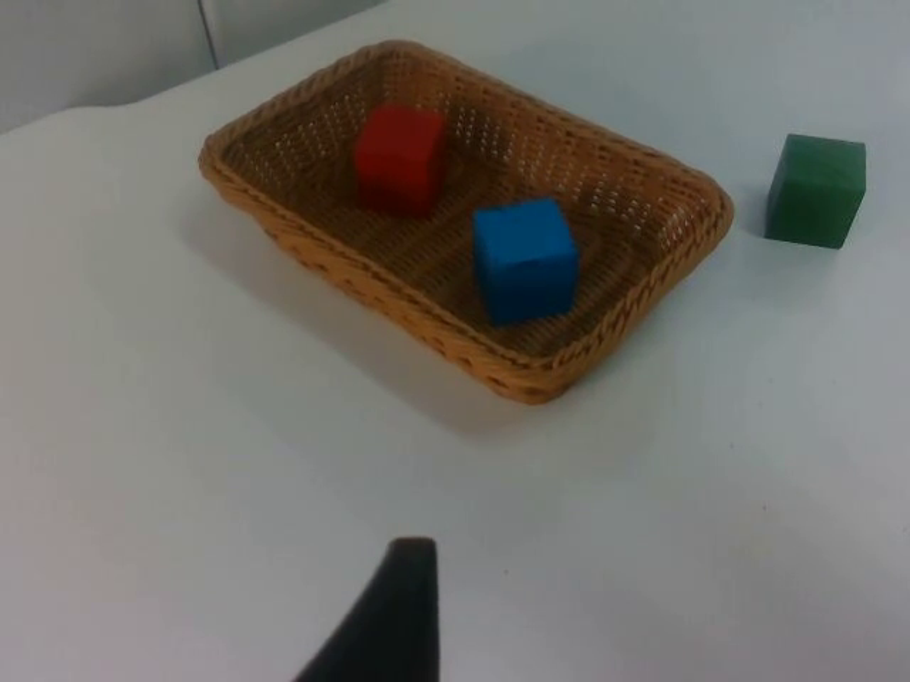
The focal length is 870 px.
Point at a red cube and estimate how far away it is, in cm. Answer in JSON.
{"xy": [400, 149], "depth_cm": 54.9}
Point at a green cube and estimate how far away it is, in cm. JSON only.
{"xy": [816, 195], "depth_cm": 54.7}
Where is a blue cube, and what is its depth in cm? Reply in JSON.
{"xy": [526, 252], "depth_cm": 48.9}
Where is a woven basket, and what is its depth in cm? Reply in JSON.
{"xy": [646, 216], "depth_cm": 54.8}
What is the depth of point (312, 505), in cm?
45.6
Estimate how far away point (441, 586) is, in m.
0.425
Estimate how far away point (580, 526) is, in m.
0.445
